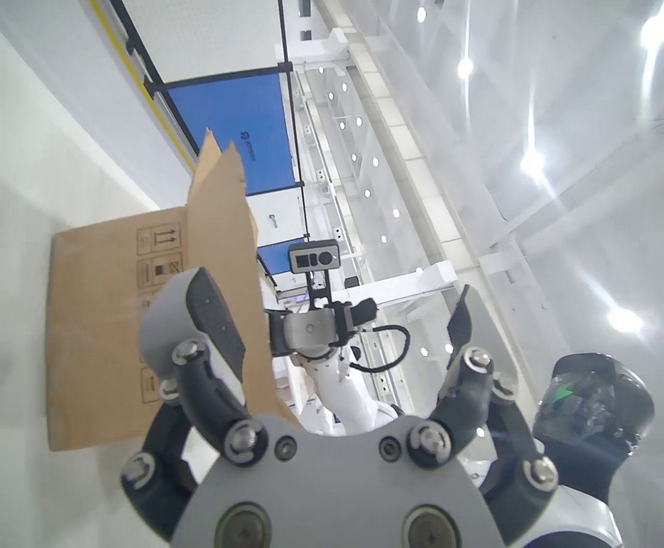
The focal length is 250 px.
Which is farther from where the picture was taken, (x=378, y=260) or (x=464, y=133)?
(x=378, y=260)

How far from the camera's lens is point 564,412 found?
44.4 cm

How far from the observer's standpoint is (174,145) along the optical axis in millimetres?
2161

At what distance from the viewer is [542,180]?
3.503 m

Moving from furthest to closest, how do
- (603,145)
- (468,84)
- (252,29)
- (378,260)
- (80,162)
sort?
(378,260) > (468,84) > (603,145) > (252,29) > (80,162)

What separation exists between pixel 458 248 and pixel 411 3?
4935 millimetres

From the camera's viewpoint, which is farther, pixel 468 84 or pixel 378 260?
pixel 378 260

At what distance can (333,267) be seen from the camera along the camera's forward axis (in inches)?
12.53

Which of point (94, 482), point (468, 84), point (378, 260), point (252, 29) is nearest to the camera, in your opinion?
point (94, 482)

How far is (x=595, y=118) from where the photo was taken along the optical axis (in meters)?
2.732

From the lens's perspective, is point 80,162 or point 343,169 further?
point 343,169

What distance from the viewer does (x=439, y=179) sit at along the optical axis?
200.18 inches

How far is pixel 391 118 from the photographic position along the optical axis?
17.922 feet

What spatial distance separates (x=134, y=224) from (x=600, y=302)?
4811 mm

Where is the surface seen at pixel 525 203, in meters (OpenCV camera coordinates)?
(2.935, -1.109, 3.800)

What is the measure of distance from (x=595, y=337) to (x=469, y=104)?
164.88 inches

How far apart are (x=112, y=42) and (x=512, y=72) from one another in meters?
4.788

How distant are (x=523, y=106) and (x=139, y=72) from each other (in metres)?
4.676

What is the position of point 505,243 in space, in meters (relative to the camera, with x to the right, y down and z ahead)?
(2.872, -0.527, 4.236)

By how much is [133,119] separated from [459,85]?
16.223 ft

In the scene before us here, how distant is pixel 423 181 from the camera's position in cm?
507.4

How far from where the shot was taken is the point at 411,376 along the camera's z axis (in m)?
6.137

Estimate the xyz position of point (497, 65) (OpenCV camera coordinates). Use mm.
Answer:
(2454, -3250, 3600)
